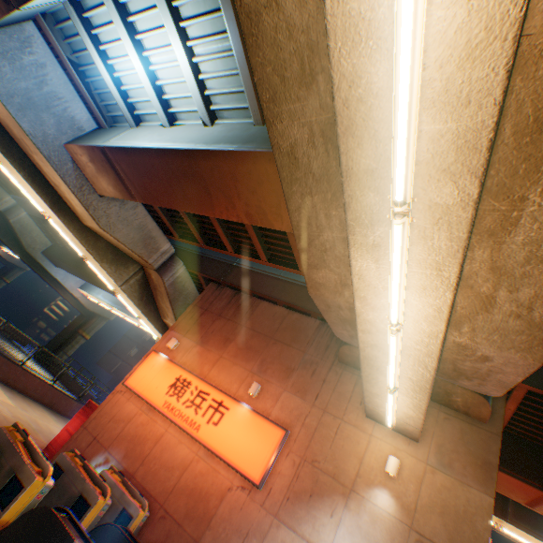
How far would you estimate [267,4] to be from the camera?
3.35 meters

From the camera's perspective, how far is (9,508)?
5.68m

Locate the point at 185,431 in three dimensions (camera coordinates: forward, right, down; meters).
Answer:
(10.13, -2.80, 5.22)

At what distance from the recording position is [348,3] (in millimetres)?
2458

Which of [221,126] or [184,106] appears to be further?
[184,106]

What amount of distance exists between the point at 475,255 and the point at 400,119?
248 cm

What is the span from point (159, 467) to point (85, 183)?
10.3 meters

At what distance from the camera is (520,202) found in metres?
3.38

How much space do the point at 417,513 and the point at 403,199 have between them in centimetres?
812

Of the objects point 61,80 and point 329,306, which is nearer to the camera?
point 329,306

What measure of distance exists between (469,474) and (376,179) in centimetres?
843

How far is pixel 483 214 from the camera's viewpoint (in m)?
3.71

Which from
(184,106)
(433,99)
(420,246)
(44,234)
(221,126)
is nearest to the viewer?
(433,99)

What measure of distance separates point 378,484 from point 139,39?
519 inches

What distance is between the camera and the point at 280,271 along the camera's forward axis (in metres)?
14.6

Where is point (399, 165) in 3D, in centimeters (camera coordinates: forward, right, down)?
(308, 135, -112)

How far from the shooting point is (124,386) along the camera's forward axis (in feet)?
40.0

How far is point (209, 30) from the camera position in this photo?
256 inches

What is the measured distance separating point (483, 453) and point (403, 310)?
6186 mm

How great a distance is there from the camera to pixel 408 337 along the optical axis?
529 cm

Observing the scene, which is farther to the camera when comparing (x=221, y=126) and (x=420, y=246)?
(x=221, y=126)

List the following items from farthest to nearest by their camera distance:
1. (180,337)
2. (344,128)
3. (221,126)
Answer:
(180,337) > (221,126) > (344,128)

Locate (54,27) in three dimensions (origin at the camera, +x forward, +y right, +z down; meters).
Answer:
(8.93, -6.53, -7.37)
